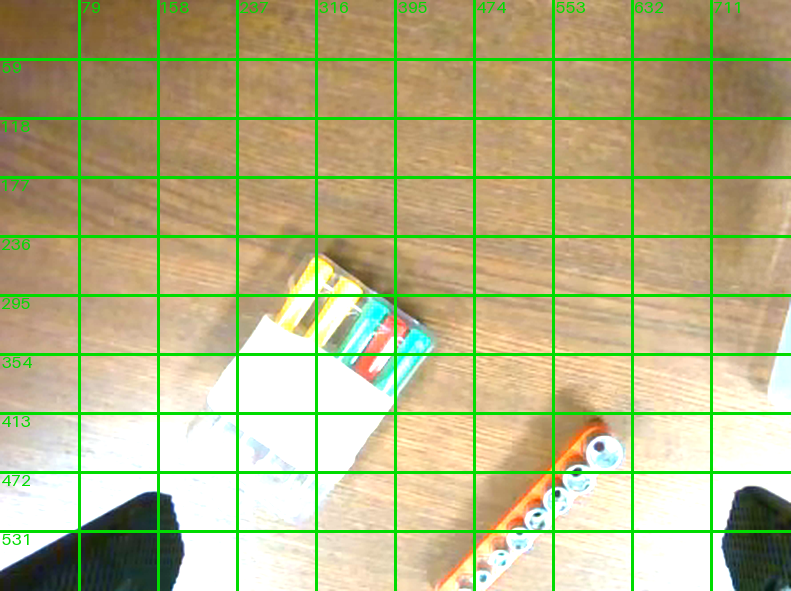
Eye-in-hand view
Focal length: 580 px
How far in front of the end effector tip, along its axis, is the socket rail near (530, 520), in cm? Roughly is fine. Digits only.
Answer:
13
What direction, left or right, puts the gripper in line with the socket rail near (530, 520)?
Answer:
right
